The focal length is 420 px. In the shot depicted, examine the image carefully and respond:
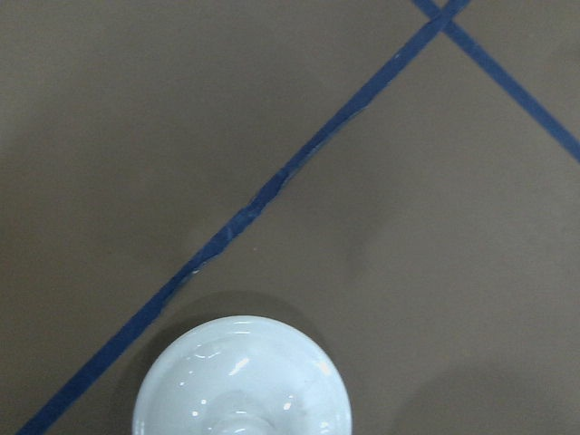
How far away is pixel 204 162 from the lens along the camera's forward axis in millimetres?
229

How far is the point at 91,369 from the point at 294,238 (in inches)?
4.90

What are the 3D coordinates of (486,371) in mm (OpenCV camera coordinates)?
(108, 84, 232)

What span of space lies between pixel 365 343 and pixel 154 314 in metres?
0.113

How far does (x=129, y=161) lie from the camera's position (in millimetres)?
226

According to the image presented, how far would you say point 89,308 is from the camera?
218mm

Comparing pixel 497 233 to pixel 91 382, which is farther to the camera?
pixel 497 233

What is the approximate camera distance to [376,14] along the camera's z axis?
246 mm

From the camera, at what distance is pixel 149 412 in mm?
204

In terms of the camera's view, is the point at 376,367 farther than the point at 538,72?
No

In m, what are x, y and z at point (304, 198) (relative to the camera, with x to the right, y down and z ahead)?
(0.008, -0.012, 0.232)

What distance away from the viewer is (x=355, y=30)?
0.800 feet

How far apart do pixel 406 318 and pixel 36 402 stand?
7.74 inches

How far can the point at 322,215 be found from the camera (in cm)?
23.2

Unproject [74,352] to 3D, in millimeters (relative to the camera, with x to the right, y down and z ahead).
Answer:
(-110, 69, 215)

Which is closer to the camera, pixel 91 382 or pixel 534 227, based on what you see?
pixel 91 382

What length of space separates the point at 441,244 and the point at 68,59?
0.230 meters

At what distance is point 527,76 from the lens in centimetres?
24.8

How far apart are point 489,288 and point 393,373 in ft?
0.237

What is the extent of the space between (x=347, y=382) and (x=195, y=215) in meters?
0.121

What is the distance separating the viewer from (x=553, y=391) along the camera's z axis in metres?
0.234
